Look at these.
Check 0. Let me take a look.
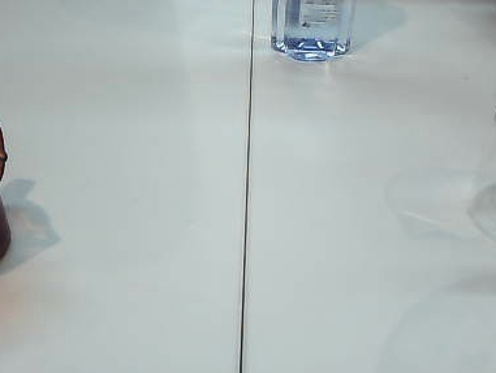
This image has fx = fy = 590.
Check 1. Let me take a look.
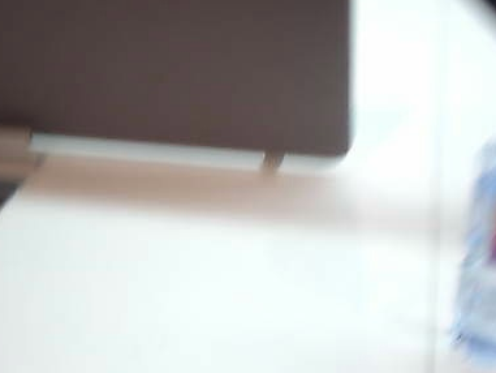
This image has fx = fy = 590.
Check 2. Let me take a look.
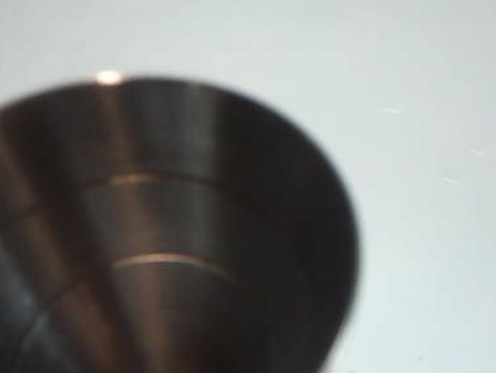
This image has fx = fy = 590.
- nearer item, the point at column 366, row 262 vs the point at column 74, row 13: the point at column 366, row 262
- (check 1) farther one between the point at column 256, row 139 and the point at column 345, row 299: the point at column 256, row 139
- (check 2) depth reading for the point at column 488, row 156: 0.229 m
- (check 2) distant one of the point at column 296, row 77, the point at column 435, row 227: the point at column 296, row 77
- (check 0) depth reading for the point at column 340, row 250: 0.289 m
